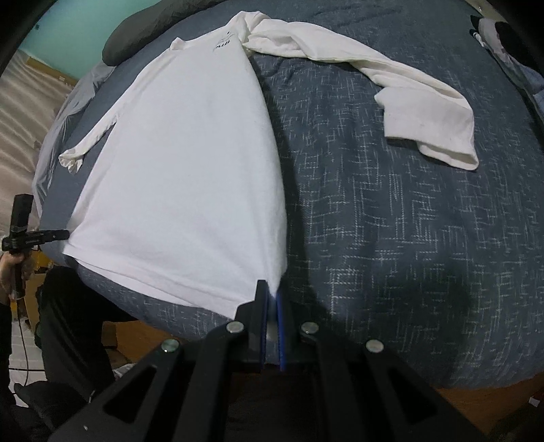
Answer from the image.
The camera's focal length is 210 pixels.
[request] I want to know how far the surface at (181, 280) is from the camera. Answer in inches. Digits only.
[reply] 6.1
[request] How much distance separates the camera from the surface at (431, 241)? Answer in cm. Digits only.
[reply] 11.3
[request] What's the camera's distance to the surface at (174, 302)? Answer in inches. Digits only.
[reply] 6.3
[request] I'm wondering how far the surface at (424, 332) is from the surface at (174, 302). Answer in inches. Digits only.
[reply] 7.6
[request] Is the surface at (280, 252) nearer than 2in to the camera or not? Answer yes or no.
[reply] no
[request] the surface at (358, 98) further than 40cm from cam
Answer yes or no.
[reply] no
